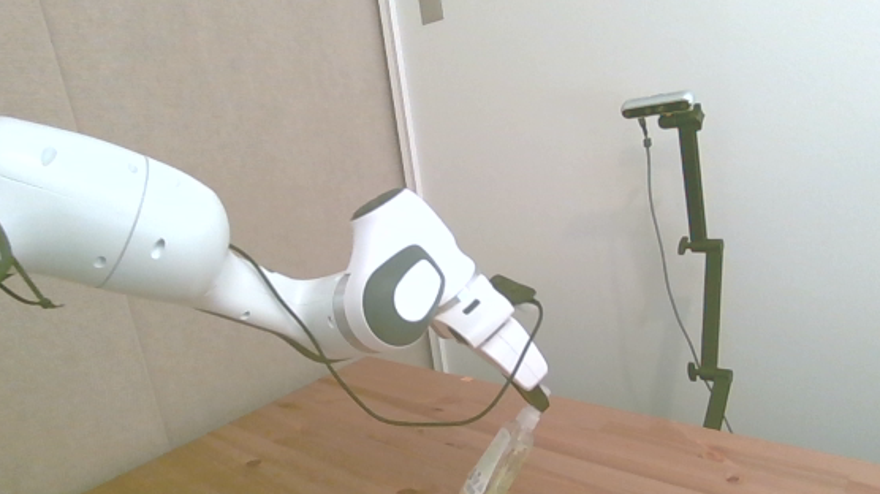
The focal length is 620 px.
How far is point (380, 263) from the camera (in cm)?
62.7
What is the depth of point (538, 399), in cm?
80.2
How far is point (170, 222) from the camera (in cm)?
46.7
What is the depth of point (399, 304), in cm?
61.3
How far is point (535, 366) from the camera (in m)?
0.684
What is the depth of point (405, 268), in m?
0.622
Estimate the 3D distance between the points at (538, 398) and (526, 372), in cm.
13.2
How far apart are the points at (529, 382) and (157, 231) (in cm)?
40.1
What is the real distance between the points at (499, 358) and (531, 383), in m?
0.049
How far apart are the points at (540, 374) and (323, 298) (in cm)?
24.9
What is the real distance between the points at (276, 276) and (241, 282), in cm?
4.6
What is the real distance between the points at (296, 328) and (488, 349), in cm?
20.9
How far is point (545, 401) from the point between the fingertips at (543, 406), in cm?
1.5
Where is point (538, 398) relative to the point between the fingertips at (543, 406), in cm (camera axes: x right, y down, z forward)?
-0.9, -1.4, -2.0
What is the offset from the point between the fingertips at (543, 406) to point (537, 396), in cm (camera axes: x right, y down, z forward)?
-1.1, -1.6, -2.2
